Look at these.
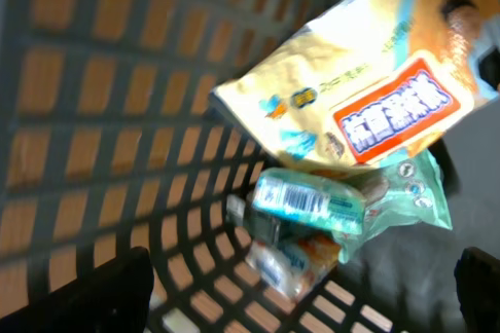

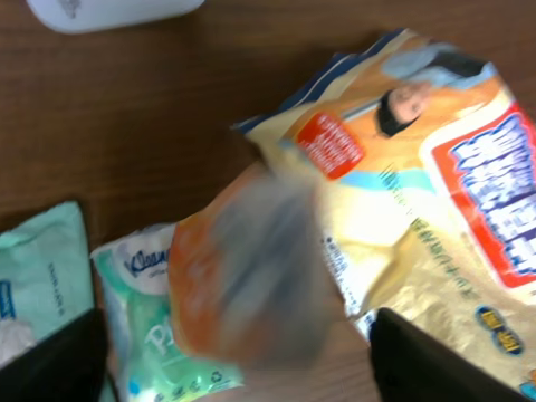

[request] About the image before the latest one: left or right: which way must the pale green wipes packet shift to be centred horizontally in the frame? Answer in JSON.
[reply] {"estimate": "left"}
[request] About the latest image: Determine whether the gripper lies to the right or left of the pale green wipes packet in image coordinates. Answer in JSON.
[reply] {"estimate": "right"}
